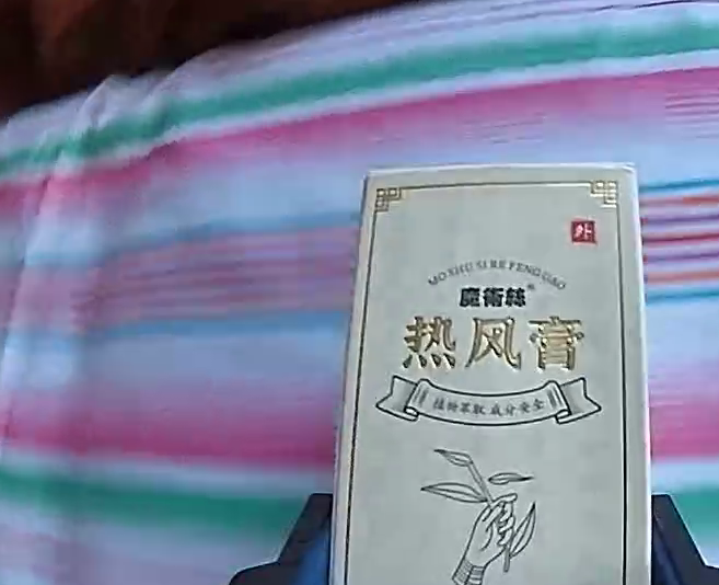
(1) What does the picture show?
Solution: A cream box with gold Chinese lettering and a drawing of a hand holding a leafy sprig sits between dark gripper fingers, in front of a colorful striped cloth.
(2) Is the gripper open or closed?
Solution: Partly open, around a box
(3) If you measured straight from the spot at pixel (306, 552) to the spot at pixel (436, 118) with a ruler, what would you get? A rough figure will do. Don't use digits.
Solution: Five inches.
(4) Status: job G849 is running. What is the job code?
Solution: G849
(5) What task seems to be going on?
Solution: Gripping or handling a box
